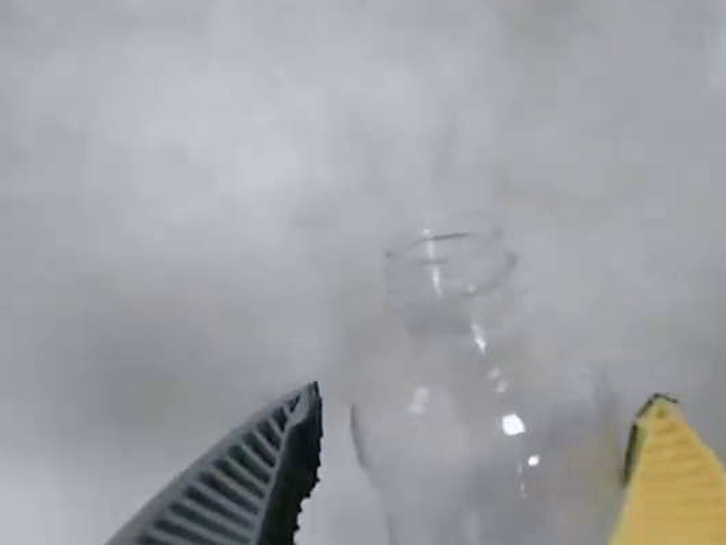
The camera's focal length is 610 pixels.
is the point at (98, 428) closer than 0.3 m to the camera yes
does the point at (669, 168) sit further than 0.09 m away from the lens yes
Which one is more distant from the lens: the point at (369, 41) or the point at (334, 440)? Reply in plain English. Farther: the point at (334, 440)
